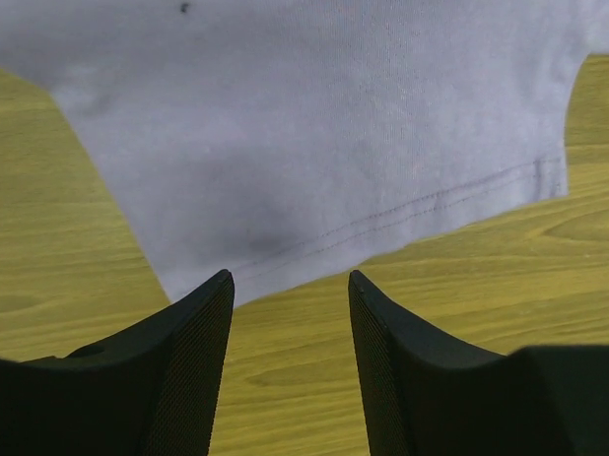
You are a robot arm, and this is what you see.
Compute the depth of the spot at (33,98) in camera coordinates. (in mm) 138 mm.
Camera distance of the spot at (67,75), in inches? 5 in.
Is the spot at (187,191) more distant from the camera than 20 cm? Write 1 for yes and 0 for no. 0
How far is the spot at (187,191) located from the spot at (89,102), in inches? 2 in.
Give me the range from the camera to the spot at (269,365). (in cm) 21 cm.
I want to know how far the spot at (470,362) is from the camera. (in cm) 6 cm.
